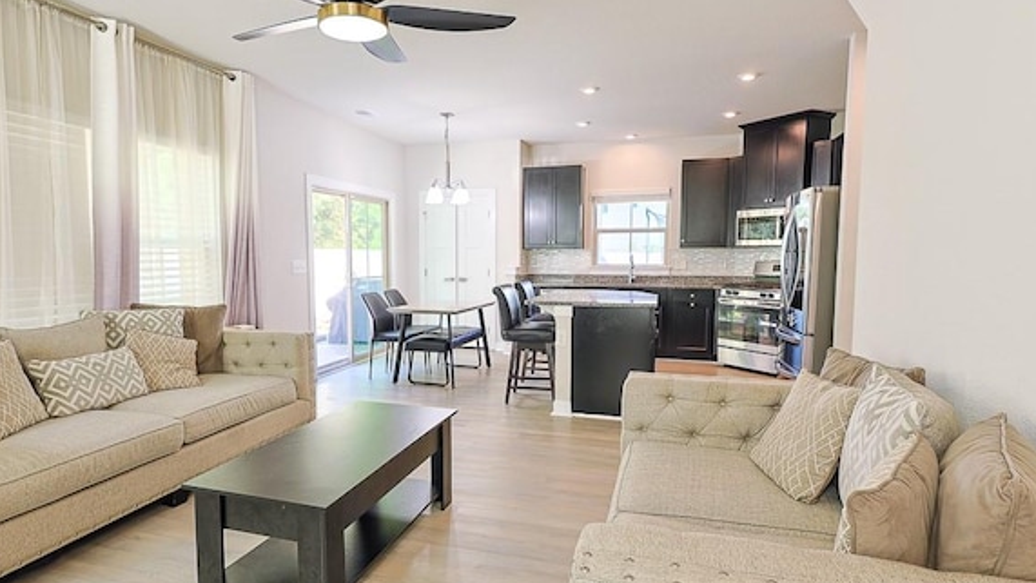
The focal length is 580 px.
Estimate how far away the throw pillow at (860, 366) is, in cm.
207.1
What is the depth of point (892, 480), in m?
1.098
